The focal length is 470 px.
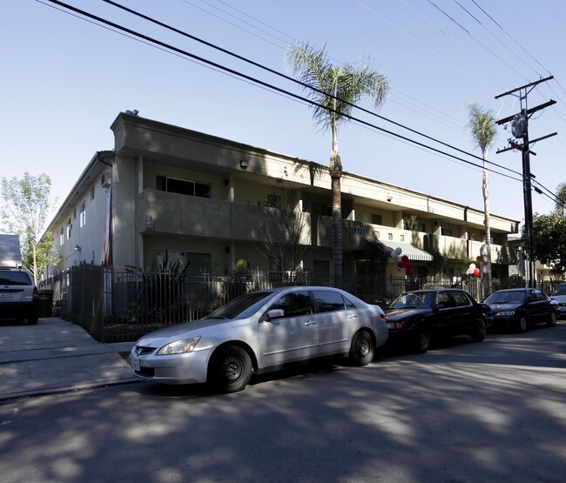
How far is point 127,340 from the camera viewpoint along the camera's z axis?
39.5 feet

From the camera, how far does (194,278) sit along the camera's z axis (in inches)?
519

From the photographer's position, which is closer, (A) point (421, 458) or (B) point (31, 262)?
(A) point (421, 458)

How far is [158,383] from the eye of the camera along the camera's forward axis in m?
7.39

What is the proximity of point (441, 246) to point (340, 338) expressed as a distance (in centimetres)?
2325

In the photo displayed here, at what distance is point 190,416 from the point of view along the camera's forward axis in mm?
5891

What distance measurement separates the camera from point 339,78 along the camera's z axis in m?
16.7

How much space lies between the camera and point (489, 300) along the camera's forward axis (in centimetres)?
1652

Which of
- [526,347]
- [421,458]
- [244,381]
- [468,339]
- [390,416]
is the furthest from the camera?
[468,339]

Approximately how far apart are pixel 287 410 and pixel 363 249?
60.2 feet

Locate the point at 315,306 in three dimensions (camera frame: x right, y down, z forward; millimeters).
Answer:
(589, 1177, 8461)

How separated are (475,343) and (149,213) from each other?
10908 mm

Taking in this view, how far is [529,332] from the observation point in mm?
15086

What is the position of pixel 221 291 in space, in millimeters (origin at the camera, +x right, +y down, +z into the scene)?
(-1800, 1455, 13766)

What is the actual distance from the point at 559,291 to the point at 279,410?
20056 mm

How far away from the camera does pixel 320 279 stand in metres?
16.3

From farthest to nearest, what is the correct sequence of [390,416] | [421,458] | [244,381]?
1. [244,381]
2. [390,416]
3. [421,458]

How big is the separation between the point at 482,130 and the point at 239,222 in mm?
16192

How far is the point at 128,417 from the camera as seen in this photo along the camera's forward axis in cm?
598

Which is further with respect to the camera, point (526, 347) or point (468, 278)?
point (468, 278)

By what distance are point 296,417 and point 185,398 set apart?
1.99m

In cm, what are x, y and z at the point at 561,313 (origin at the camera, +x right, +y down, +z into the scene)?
(1182, 307, 1994)

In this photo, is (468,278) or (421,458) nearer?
(421,458)
